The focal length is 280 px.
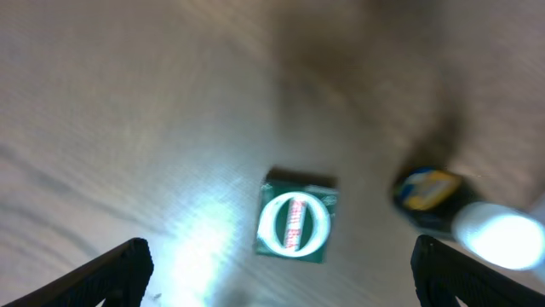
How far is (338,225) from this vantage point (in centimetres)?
25.6

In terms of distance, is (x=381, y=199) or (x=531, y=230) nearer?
(x=531, y=230)

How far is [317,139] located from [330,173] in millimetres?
33

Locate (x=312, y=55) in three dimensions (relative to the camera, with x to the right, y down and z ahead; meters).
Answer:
(0.033, -0.084, 0.238)

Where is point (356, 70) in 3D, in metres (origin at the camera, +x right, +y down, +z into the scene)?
(0.071, -0.072, 0.238)

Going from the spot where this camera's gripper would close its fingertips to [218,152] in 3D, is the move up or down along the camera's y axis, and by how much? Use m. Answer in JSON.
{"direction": "up", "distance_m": 0.035}

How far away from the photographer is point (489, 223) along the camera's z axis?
0.488 ft

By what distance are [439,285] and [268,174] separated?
18.0 centimetres

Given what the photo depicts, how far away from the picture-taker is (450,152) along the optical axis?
0.806ft

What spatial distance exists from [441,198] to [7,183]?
372mm

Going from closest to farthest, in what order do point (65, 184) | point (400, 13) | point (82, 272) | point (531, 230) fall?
point (82, 272)
point (531, 230)
point (400, 13)
point (65, 184)

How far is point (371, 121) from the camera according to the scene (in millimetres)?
243

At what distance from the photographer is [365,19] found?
9.18 inches

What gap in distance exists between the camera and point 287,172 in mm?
250

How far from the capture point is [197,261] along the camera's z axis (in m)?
0.26

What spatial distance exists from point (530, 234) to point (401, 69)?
5.97 inches

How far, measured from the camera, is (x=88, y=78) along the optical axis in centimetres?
24.3

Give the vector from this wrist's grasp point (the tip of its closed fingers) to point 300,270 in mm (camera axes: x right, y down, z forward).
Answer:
(26, 77, 166)

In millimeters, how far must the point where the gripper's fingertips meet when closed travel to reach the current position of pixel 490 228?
128

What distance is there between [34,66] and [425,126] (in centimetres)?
35.0

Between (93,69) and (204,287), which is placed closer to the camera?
(93,69)

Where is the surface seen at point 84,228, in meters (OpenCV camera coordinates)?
(-0.180, 0.070, 0.260)

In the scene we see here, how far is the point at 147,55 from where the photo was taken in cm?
24.0

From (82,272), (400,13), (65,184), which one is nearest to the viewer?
(82,272)

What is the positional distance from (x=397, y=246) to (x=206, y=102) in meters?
0.22

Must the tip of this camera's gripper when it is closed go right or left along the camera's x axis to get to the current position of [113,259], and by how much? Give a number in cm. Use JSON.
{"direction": "left", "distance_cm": 4.3}
